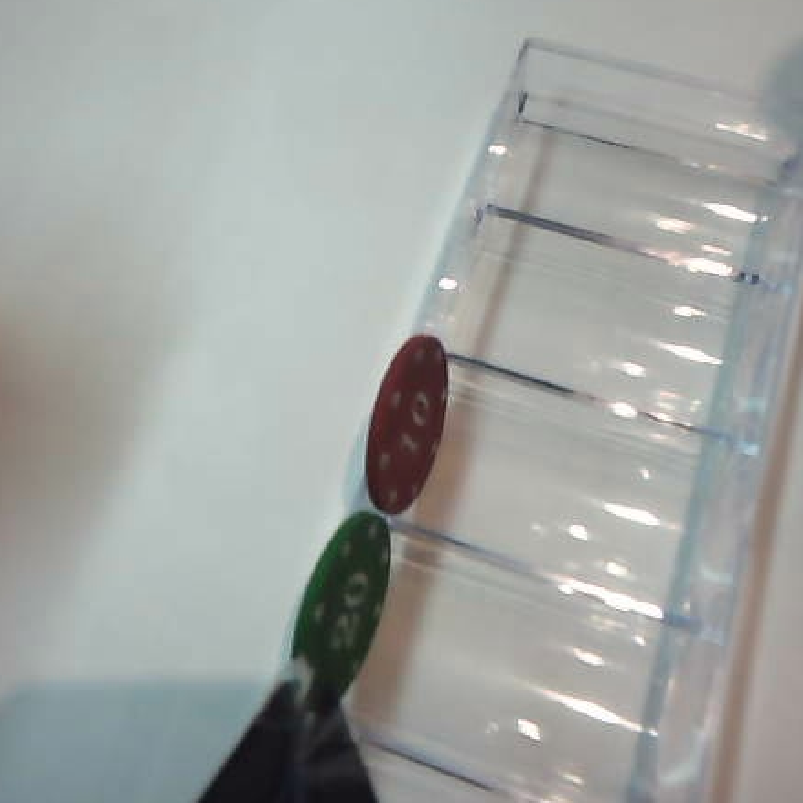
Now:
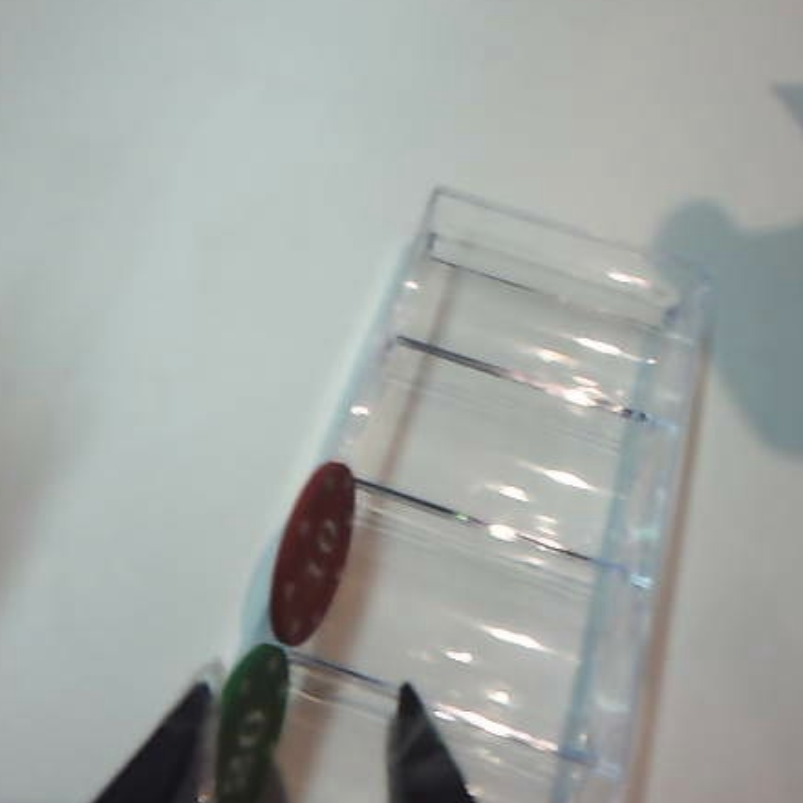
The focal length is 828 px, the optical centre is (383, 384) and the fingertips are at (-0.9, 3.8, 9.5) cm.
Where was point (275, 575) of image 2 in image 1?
[369, 446]
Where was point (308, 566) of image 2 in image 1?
[402, 437]
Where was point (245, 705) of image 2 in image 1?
[348, 567]
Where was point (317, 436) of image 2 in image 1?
[407, 313]
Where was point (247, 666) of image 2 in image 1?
[348, 531]
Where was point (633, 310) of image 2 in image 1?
[746, 164]
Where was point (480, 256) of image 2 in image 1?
[575, 115]
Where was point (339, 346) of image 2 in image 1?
[428, 220]
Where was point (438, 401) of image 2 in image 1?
[532, 272]
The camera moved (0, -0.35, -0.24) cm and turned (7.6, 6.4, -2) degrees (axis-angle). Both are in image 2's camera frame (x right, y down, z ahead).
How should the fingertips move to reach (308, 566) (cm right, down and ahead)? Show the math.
In image 1: (402, 437)
Lens distortion: small, but there's too little parallax to triangulate reliably
Depth: about 16.3 cm
Right of the camera = (x - centre x) * depth / focal length = (308 - 383) * 16.3 / 828 = -1.5 cm
Down from the camera = (y - centre y) * depth / focal length = (566 - 384) * 16.3 / 828 = 3.6 cm
From the fingertips = (right, down, depth) - fingertips = (-1.5, 3.6, 16.3) - (-0.9, 3.8, 9.5) = (-0.6, -0.2, 6.8) cm
Between the fingers? no
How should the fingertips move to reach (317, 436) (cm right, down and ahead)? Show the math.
In image 1: (407, 313)
Lens distortion: small
Without the rotation = (407, 313) rotated by (-7.6, -6.4, 2) degrees = (315, 422)
Shift in y = 422 - 436 = -14 px
Pixels from centre = 422 - 384 = 38 px
Depth = (focal length * move down - pixels from centre * move ahead) / shift = (828 * (-0.35) - 38 * (-0.24)) / (-14) = (-289.8 - (-9.12)) / (-14) = -280.68 / (-14) = 20.0 cm
Right of the camera = (x - centre x) * depth / focal length = (317 - 383) * 20.0 / 828 = -1.6 cm
Down from the camera = (y - centre y) * depth / focal length = (436 - 384) * 20.0 / 828 = 1.3 cm
From the fingertips = (right, down, depth) - fingertips = (-1.6, 1.3, 20.0) - (-0.9, 3.8, 9.5) = (-0.7, -2.5, 10.5) cm
Between the fingers? no
